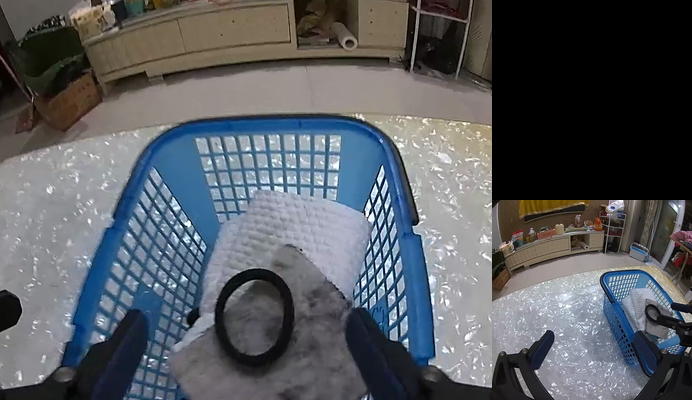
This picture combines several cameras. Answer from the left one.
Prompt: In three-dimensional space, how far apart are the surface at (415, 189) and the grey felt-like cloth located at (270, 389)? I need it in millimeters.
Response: 284 millimeters

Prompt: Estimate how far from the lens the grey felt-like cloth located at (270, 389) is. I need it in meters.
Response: 0.115 meters

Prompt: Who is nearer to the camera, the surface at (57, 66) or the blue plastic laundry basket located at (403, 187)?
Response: the blue plastic laundry basket located at (403, 187)

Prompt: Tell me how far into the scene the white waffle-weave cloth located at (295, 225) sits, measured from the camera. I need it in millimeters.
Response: 173 millimeters

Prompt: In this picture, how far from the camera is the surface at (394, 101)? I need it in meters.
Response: 1.133 meters

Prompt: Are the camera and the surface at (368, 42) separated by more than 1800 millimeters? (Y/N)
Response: N

